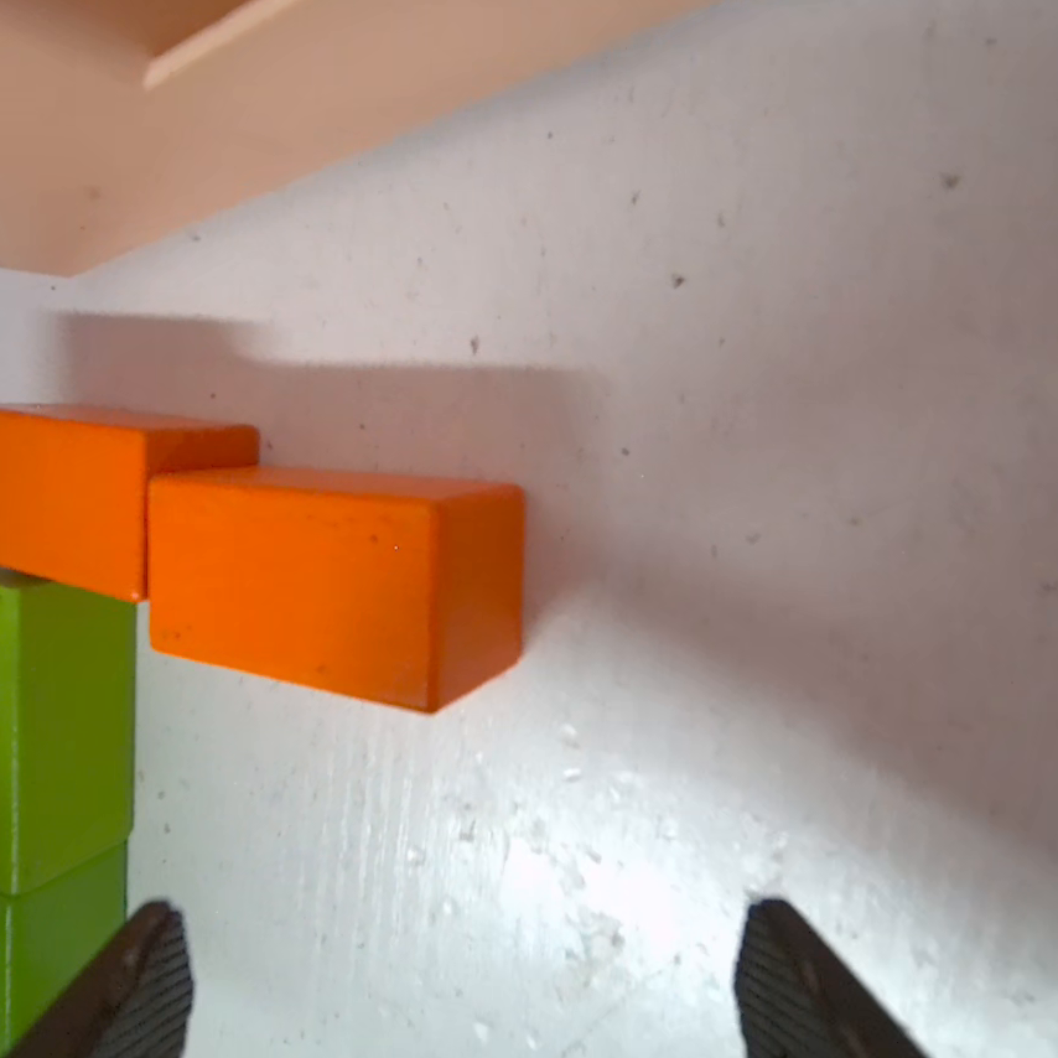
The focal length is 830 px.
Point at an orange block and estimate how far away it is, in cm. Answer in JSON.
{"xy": [342, 584], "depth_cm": 12.6}
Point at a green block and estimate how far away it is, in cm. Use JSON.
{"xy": [36, 641], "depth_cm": 17.2}
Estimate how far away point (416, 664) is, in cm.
12.0
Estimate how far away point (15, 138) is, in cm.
12.3
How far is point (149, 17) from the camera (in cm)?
11.4
